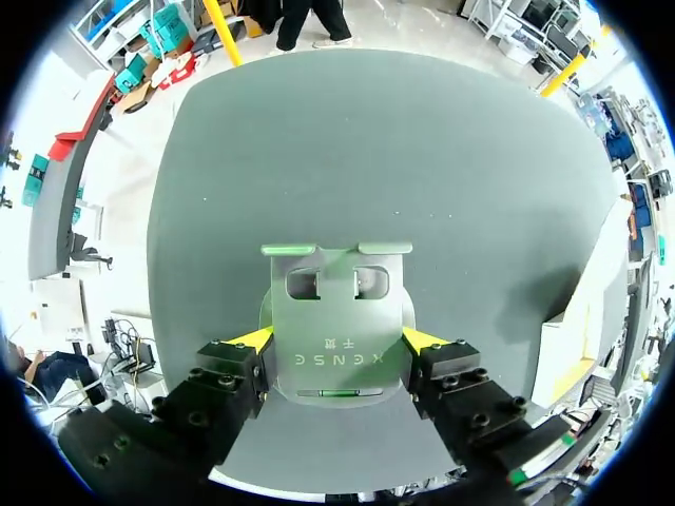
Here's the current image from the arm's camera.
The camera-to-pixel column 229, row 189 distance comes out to 22.4 cm.
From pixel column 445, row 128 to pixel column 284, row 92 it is 21.8 cm.
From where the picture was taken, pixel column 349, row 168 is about 22.6 cm away.
